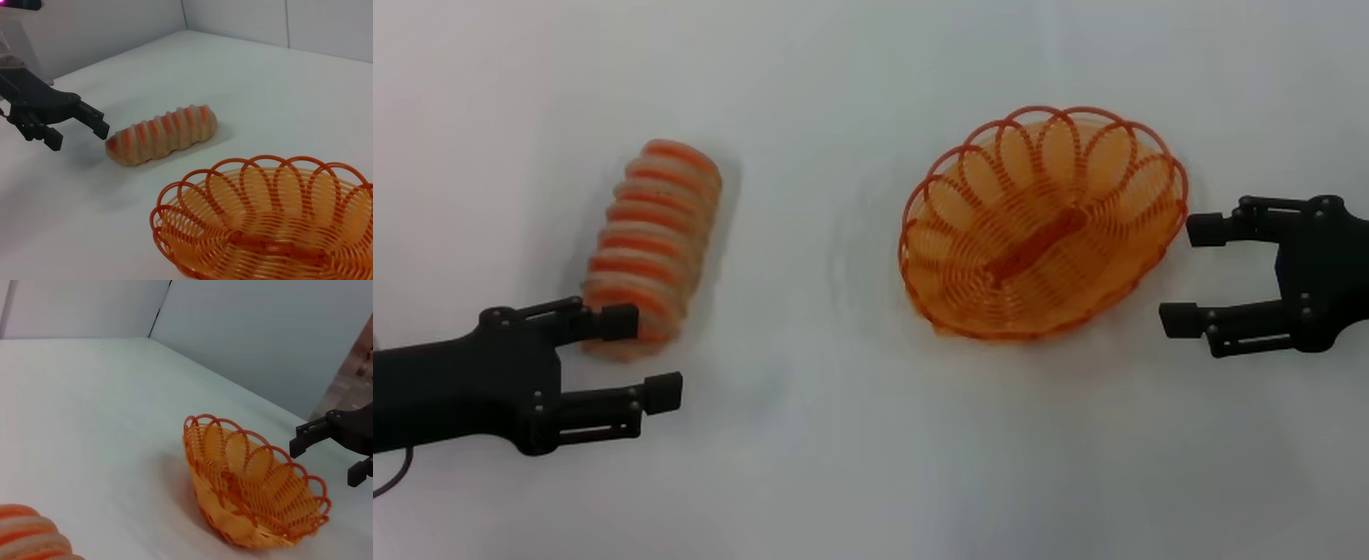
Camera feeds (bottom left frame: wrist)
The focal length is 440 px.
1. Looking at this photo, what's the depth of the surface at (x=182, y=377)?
Looks like 74.3 cm.
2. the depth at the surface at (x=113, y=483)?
It's 36.1 cm away.
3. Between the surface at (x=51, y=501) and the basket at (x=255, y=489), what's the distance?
Best guess: 20.9 cm.
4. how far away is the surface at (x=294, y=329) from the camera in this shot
Somewhere near 81.5 cm.
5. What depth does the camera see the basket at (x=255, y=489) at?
Somewhere near 44.0 cm.
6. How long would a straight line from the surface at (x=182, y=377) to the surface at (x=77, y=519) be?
Best guess: 46.8 cm.
